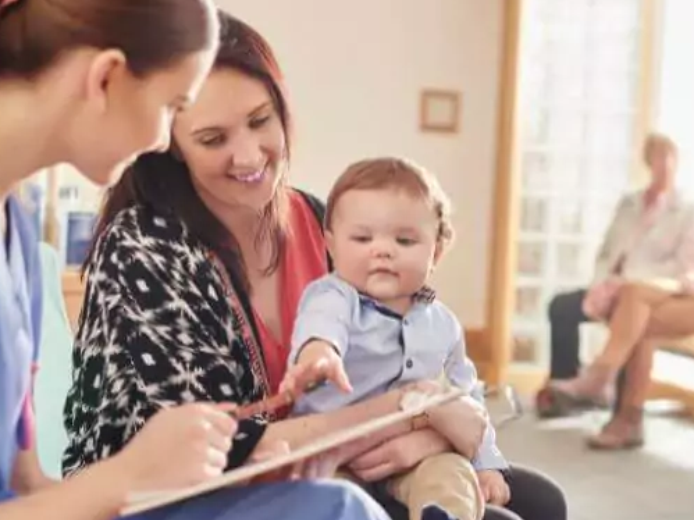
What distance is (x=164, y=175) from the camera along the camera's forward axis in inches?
55.0

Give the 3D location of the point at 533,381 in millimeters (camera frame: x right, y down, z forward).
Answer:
(863, 564, 5416)

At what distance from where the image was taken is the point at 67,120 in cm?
95

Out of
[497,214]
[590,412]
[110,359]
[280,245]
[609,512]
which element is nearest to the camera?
[110,359]

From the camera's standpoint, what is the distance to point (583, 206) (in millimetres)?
5324

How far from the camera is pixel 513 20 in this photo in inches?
215

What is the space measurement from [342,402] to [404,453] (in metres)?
0.11

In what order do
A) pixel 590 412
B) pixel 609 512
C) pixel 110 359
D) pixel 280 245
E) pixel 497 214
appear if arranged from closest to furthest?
pixel 110 359 < pixel 280 245 < pixel 609 512 < pixel 590 412 < pixel 497 214

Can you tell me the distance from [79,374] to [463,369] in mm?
547

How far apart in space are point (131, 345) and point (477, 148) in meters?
4.89

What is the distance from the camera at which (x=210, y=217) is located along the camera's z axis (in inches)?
54.8

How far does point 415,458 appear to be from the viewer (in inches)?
53.8

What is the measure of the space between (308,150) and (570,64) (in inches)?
52.2

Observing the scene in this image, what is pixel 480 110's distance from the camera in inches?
235

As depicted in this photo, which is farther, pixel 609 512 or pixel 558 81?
pixel 558 81

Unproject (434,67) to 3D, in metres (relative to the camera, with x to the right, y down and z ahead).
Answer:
(0.44, -0.97, 5.89)

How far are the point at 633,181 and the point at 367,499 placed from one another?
179 inches

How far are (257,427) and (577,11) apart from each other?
4.37 metres

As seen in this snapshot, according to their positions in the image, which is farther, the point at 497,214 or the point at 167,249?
the point at 497,214

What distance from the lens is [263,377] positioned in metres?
1.36

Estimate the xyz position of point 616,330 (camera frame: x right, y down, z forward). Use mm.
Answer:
(1043, 272, 4508)

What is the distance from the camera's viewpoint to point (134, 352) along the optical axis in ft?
3.95

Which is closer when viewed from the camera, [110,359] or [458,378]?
[110,359]
